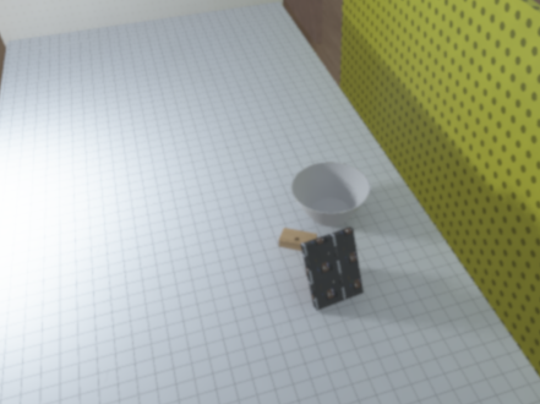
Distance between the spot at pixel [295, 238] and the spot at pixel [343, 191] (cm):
16.5
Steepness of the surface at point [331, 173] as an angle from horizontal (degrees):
64
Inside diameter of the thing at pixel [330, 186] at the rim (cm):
15.1
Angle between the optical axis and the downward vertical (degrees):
48
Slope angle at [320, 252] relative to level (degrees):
66
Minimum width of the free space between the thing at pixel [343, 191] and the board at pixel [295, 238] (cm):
2.8
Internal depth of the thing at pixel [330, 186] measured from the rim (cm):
6.7
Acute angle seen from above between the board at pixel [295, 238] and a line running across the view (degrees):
19
